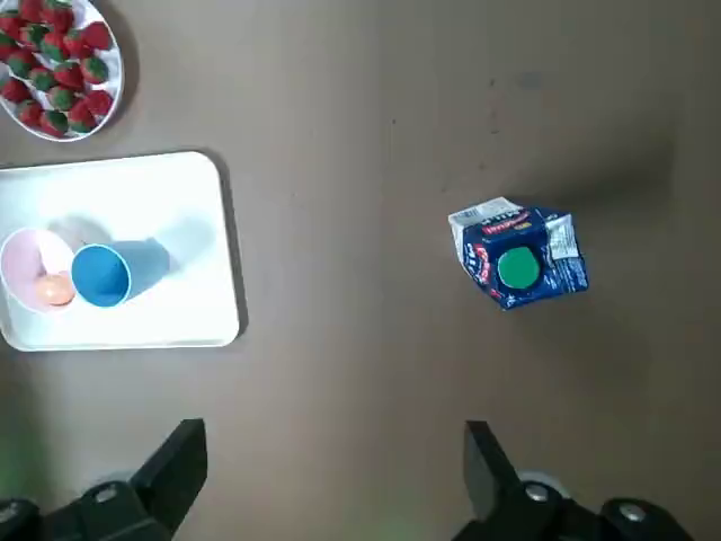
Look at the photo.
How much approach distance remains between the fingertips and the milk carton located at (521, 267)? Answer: 21.4 centimeters
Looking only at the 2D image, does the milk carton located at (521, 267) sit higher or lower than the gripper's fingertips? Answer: Higher
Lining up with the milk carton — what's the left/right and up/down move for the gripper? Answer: Right: 14.1 centimeters, up: 3.4 centimeters
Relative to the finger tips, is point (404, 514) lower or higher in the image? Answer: Lower
